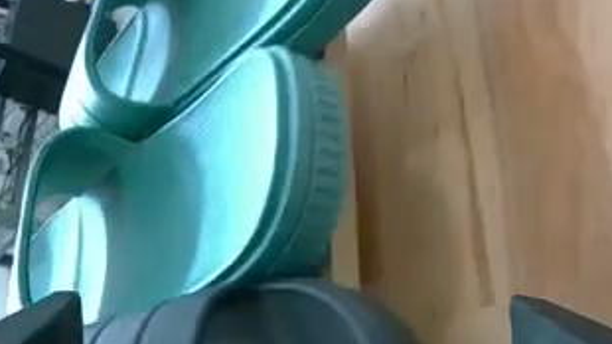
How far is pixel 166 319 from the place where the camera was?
0.563ft

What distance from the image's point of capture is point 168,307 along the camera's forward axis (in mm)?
177

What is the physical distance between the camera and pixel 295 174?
17.6 centimetres

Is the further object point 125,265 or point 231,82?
point 125,265

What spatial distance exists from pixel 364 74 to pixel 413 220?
3.22 inches

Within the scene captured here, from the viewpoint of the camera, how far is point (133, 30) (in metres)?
0.286

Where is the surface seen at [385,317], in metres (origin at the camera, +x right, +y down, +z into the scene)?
(0.019, 0.035, 0.153)

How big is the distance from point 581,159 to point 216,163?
4.41 inches

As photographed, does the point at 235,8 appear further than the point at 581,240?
Yes

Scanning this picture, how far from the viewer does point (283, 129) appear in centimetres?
18.1

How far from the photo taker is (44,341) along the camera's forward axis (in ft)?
0.278

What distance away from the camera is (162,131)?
0.869ft

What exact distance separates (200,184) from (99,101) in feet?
0.260

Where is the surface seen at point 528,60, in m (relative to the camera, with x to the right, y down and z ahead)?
(0.074, -0.037, 0.226)

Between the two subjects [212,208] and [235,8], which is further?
[235,8]

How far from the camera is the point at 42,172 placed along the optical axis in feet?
0.898

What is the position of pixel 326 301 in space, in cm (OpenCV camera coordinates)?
(0.5, 3.3, 16.1)

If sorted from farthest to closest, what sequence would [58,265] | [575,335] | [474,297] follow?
1. [58,265]
2. [474,297]
3. [575,335]

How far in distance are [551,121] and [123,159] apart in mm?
178

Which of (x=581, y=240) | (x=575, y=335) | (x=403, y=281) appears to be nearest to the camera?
(x=575, y=335)

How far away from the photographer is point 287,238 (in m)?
0.176

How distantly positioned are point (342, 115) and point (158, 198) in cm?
9.3

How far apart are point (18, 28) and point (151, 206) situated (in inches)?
126.42
